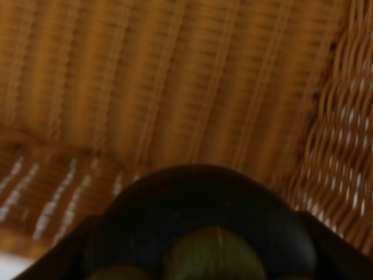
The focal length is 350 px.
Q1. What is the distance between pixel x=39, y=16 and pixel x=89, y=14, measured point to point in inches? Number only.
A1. 1.0

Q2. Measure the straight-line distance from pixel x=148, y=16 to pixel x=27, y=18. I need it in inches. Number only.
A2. 2.6

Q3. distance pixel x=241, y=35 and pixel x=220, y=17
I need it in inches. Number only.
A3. 0.6

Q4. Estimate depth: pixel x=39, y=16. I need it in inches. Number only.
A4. 7.7

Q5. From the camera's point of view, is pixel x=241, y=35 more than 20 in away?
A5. no

